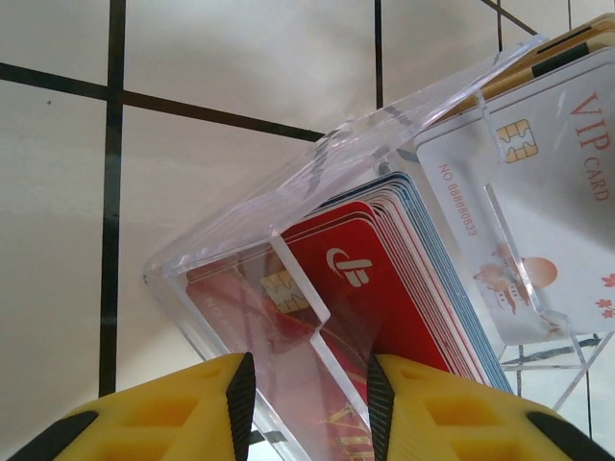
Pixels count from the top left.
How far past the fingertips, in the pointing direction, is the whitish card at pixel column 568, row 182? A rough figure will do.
0.03 m
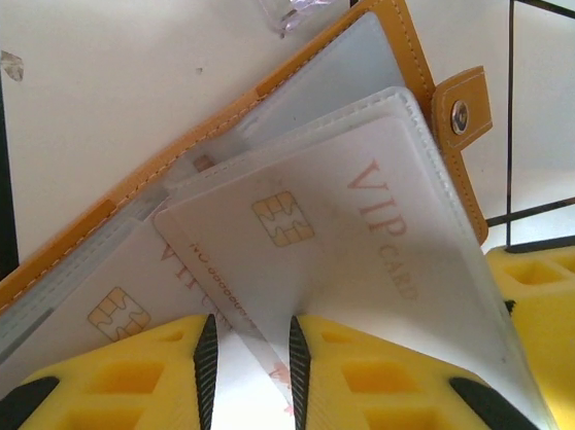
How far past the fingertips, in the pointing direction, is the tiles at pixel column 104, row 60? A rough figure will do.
0.02 m
